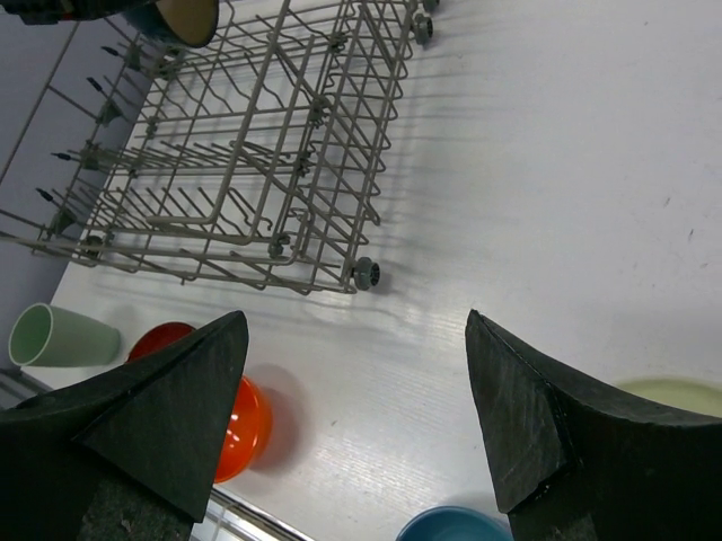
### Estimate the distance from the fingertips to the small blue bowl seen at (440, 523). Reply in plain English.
12.0 in from the fingertips.

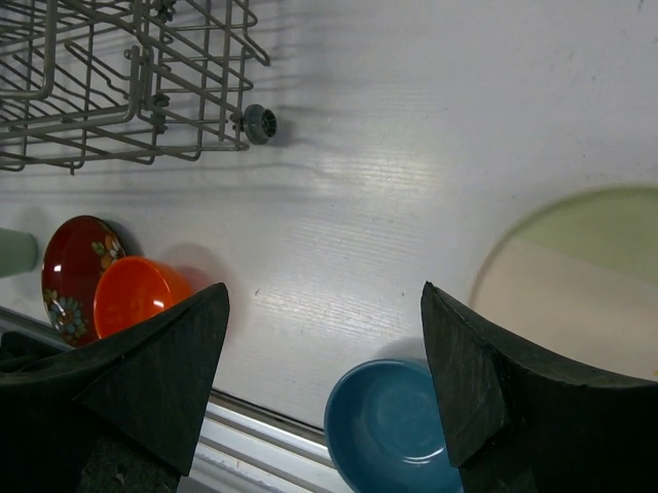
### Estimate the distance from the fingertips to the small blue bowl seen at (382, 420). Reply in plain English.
9.4 in from the fingertips.

